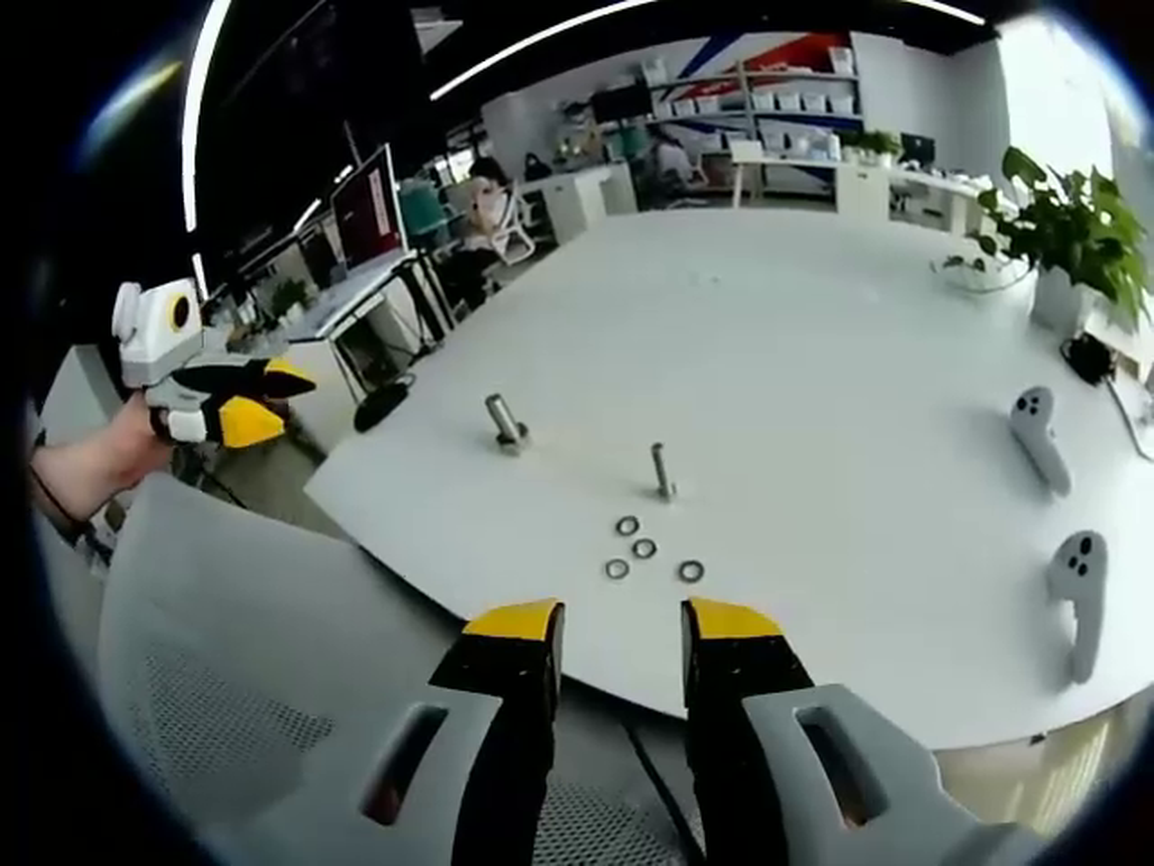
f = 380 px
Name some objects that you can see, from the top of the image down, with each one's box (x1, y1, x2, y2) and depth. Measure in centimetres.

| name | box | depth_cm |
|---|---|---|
| white office desk | [732, 155, 983, 236] | 193.8 |
| white office desk | [519, 162, 637, 245] | 327.4 |
| white cabinet | [835, 164, 889, 222] | 193.7 |
| white office desk | [307, 209, 1154, 749] | 34.3 |
| white office desk | [283, 247, 413, 343] | 55.0 |
| metal bolt | [485, 393, 528, 455] | 39.2 |
| metal ring | [615, 516, 640, 538] | 30.4 |
| metal ring | [631, 538, 658, 559] | 28.7 |
| metal ring | [678, 559, 705, 583] | 26.2 |

